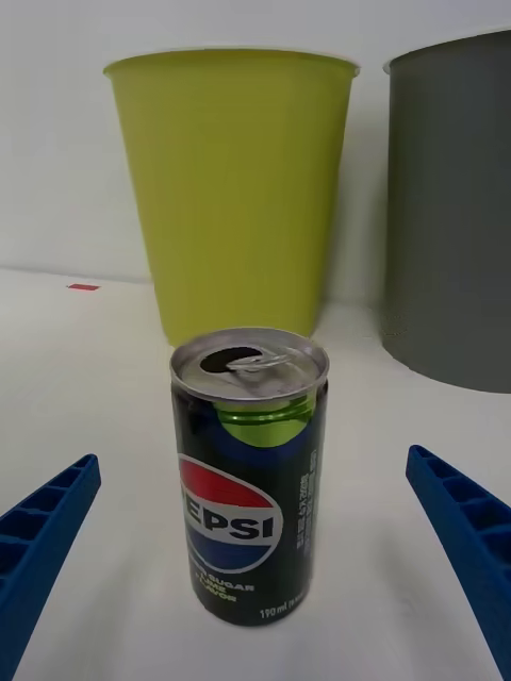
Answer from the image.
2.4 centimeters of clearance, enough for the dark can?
no
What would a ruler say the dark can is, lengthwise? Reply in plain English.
In the real world, the longest dimension of the dark can is about 11.2 centimeters.
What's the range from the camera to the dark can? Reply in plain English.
The distance between the lens and the dark can is 12.7 centimeters.
